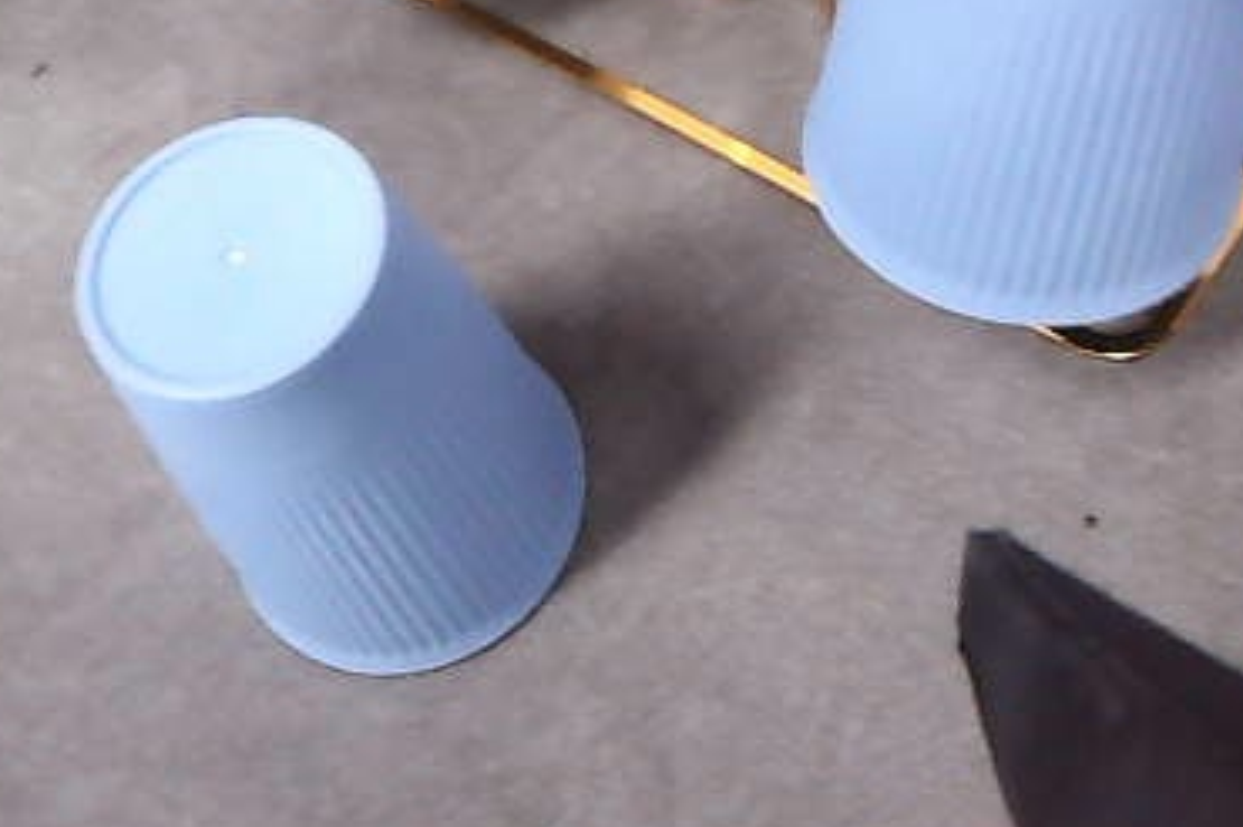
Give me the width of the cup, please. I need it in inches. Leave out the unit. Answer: 2.5
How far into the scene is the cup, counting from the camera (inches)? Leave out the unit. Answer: 9.7
